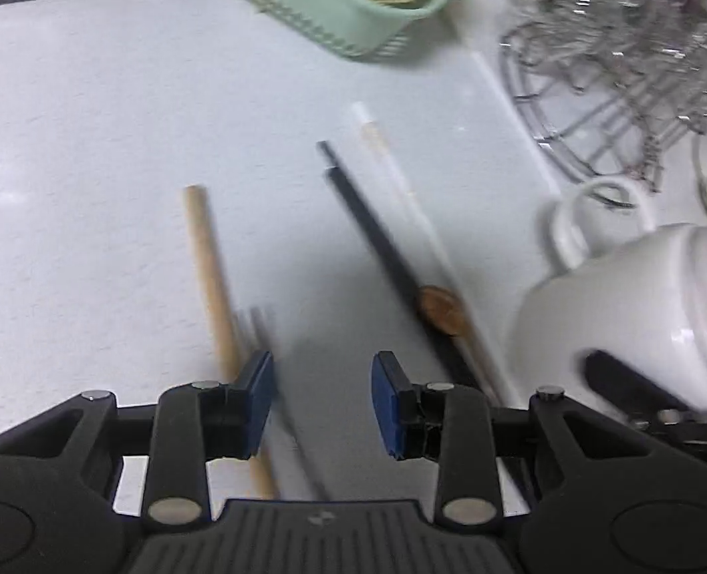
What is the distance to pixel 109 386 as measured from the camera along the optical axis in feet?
0.593

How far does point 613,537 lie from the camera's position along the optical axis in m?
0.053

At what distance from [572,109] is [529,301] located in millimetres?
175

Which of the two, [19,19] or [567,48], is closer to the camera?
[19,19]

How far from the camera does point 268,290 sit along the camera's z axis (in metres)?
0.216

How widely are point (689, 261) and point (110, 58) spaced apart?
0.915ft

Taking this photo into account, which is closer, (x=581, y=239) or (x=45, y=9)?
(x=45, y=9)

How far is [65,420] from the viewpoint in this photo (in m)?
0.082

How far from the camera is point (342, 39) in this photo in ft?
0.815

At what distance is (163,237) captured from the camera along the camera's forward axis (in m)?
0.205

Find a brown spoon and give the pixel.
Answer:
(438, 306)

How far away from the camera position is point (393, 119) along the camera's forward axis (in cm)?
26.8

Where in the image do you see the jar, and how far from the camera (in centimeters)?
(652, 314), 16.1 centimeters

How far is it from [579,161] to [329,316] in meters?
0.212

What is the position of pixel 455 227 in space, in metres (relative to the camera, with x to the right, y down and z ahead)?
(0.054, -0.031, 0.261)

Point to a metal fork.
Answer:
(264, 340)

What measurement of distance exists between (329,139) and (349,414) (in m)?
0.136

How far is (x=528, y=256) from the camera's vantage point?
27.5 centimetres

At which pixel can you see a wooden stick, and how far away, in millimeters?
[218, 295], 207 millimeters

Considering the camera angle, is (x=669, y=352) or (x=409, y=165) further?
(x=409, y=165)

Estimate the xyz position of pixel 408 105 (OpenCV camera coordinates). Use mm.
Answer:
(33, -104, 275)

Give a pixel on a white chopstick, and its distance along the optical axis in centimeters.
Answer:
[405, 201], 25.4 centimeters
